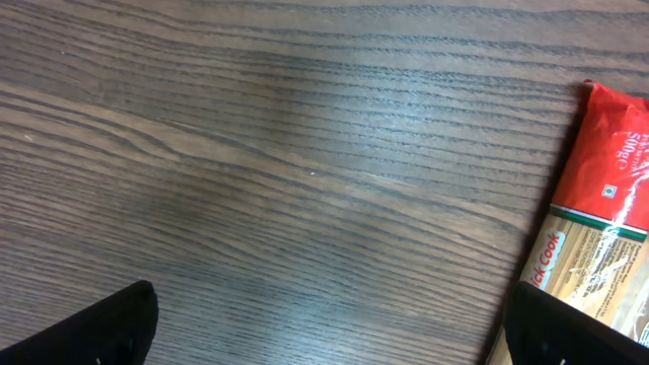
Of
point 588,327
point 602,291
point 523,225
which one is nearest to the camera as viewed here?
point 588,327

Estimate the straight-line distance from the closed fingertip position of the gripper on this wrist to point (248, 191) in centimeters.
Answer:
9.4

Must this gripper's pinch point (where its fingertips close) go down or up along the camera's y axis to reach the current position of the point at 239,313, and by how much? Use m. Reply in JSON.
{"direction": "down", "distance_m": 0.040}

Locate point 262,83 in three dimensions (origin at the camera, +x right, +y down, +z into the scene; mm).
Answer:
(-32, -51, 168)

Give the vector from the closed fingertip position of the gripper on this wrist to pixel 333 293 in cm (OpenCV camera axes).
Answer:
(0.5, 2.8, 9.0)

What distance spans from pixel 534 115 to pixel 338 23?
115mm

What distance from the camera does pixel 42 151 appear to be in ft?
0.55

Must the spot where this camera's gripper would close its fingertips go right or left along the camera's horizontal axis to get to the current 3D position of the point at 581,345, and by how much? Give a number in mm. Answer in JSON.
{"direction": "right", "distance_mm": 52}

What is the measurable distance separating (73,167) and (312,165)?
125 mm

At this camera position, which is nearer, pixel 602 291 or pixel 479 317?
pixel 602 291

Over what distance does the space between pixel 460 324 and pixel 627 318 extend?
76 millimetres

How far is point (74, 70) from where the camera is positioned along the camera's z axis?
163 mm

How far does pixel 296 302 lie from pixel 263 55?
134 mm

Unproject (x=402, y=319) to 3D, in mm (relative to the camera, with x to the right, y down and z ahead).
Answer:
(44, 78, 189)

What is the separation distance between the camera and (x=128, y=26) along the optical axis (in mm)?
161

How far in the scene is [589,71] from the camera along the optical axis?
172 millimetres

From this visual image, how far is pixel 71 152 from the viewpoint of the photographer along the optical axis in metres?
0.17

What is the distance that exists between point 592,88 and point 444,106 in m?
0.08

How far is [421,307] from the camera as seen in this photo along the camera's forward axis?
18.8cm

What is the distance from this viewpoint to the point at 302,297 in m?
0.18

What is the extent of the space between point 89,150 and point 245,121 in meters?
0.08

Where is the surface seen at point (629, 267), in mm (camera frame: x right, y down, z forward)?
(141, 39, 152)

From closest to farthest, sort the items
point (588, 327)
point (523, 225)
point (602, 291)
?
point (588, 327)
point (602, 291)
point (523, 225)

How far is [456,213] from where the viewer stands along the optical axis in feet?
0.59

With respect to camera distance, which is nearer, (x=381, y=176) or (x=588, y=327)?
(x=588, y=327)

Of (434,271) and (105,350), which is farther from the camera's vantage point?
(434,271)

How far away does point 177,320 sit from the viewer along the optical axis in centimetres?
18.4
